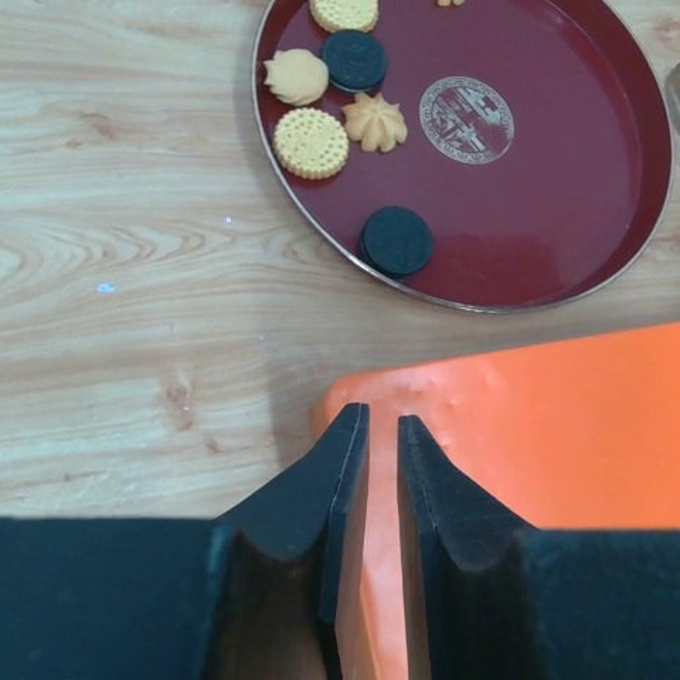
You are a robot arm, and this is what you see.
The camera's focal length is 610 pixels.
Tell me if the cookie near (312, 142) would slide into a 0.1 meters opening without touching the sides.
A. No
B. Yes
B
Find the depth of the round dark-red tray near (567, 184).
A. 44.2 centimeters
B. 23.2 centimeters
A
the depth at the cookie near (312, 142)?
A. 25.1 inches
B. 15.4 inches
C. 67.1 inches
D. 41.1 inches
B
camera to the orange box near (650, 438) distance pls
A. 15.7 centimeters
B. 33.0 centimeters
B
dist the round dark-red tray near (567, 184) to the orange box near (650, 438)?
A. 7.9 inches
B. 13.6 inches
A
